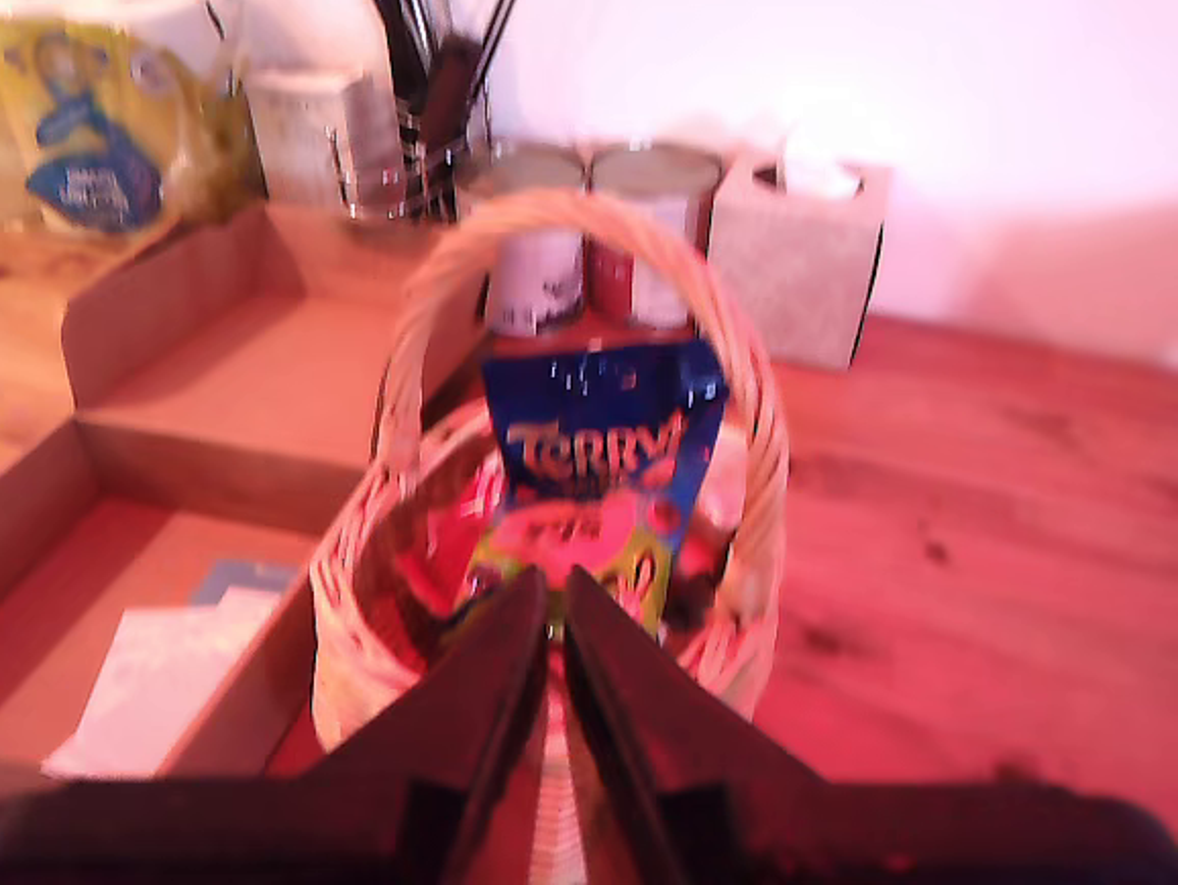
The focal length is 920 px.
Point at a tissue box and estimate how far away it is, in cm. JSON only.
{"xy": [801, 264], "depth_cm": 63.3}
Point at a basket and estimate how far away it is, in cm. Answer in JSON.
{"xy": [353, 663], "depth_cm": 31.6}
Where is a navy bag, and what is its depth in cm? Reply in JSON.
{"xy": [608, 459], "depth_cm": 39.0}
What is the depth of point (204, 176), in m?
0.771
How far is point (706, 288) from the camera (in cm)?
29.7
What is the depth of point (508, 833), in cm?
9.4
